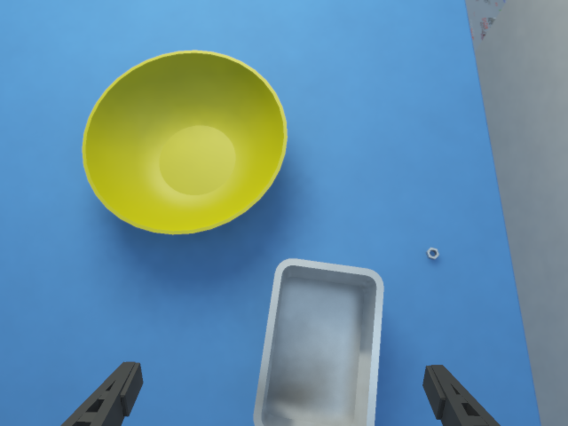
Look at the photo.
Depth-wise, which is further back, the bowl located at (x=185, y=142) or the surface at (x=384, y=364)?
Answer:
The bowl located at (x=185, y=142)
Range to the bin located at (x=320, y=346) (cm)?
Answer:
About 34.9 centimeters
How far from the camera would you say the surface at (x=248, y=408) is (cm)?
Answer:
About 33.8 centimeters
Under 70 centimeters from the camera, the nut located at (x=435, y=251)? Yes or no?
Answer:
Yes
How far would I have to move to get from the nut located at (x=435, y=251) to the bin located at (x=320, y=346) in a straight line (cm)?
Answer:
About 13.6 centimeters
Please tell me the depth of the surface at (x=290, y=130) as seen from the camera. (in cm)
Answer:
About 41.7 centimeters
